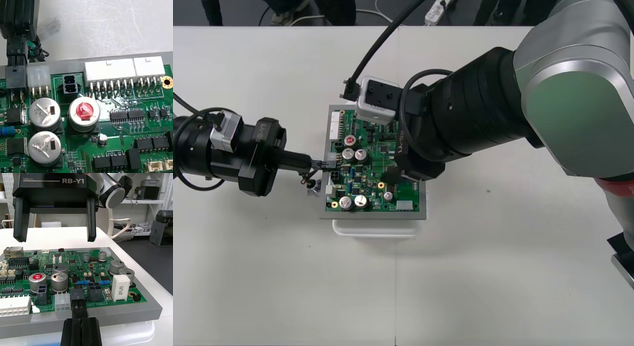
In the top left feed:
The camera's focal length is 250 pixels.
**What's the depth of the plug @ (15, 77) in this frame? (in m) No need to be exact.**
0.15

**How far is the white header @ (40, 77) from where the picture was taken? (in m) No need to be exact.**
0.15

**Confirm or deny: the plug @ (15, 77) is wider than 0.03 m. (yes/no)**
no

